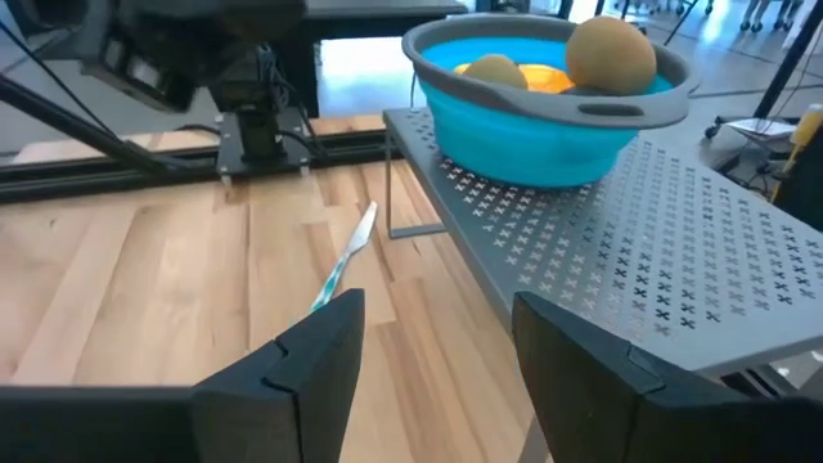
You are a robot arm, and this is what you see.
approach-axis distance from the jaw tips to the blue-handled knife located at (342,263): 31.6 centimeters.
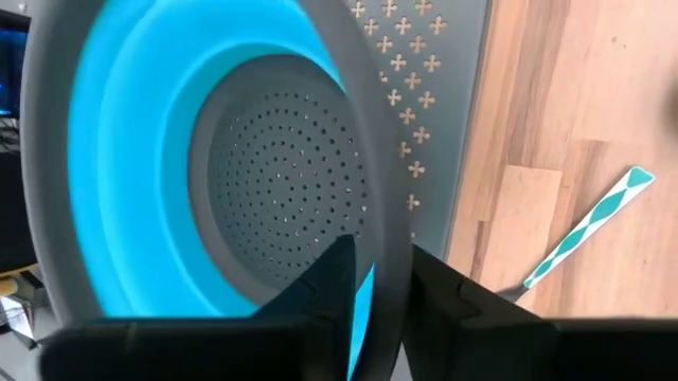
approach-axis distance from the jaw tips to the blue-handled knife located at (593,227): 13.6 centimeters.
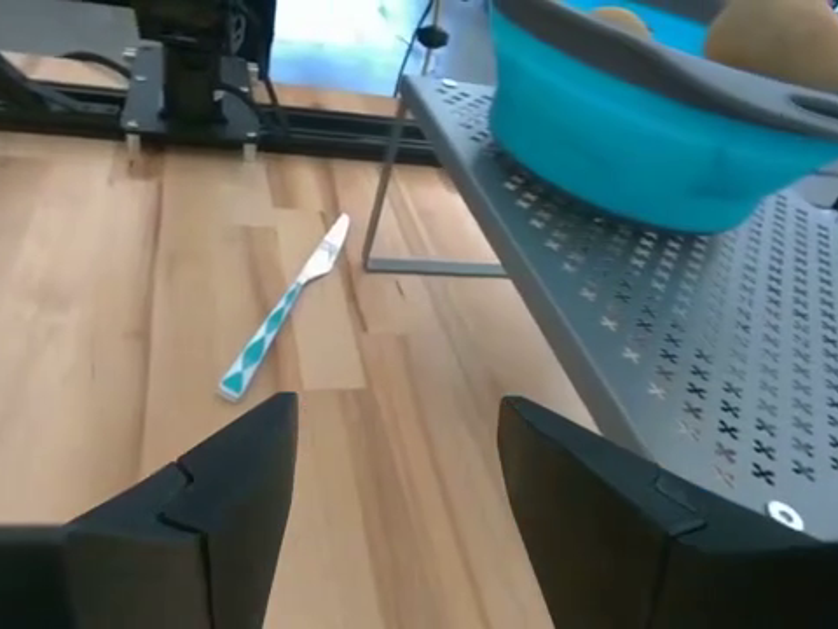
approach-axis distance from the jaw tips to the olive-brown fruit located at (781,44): 19.4 centimeters.
